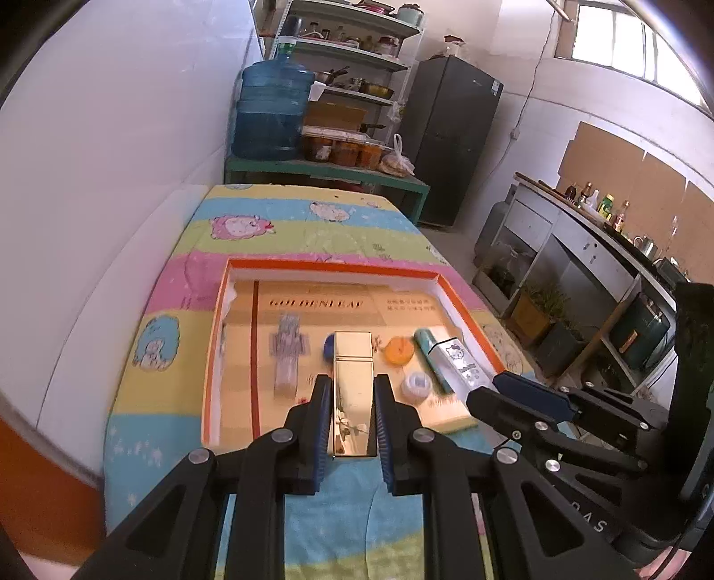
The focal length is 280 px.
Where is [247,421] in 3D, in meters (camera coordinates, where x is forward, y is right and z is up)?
(0.198, -0.086, -0.089)

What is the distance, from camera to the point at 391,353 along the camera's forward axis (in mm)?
279

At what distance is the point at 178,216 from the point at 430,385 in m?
0.460

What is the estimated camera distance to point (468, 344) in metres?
0.330

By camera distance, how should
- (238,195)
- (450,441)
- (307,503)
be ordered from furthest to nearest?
1. (238,195)
2. (307,503)
3. (450,441)

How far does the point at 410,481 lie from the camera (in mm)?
65

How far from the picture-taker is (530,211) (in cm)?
114.0

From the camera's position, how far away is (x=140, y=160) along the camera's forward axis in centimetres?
20.2

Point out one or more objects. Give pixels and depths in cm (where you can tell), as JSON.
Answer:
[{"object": "orange-rimmed box", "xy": [461, 310], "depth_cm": 34.8}, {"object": "water jug", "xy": [272, 116]}, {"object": "gold rectangular lighter", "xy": [354, 379], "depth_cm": 11.8}]

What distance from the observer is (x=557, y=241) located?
1.069 meters

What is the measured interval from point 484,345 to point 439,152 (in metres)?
1.973

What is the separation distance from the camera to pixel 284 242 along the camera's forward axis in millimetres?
423

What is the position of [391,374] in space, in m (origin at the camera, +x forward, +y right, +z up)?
(0.270, 0.038, -0.064)

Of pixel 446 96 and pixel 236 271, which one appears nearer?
pixel 236 271

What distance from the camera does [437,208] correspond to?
6.938ft

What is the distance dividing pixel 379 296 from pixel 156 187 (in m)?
0.344

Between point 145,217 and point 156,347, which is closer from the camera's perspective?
point 156,347

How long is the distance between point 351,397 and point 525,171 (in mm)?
2258
